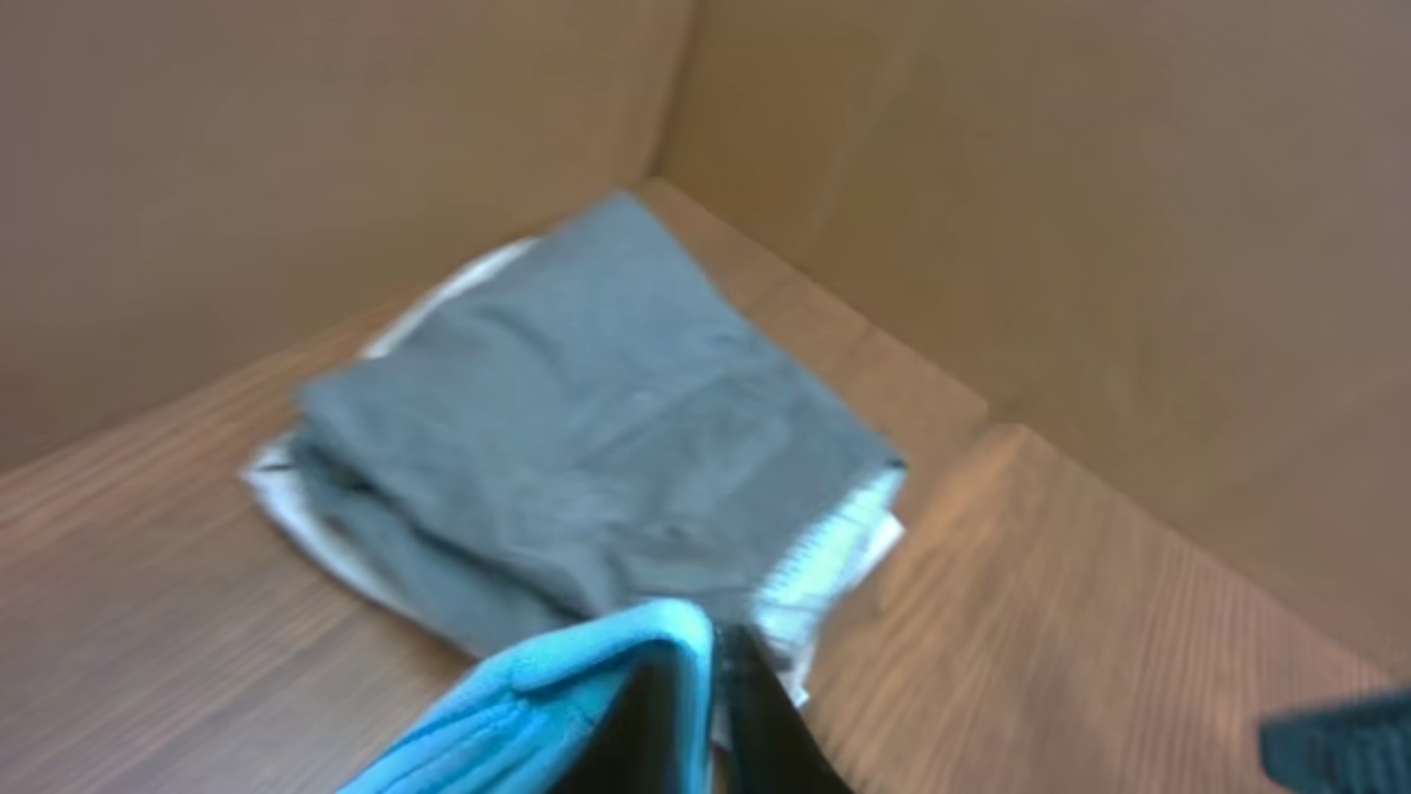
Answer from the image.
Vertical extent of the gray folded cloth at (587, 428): 12.1 centimeters
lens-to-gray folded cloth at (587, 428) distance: 36.5 centimeters
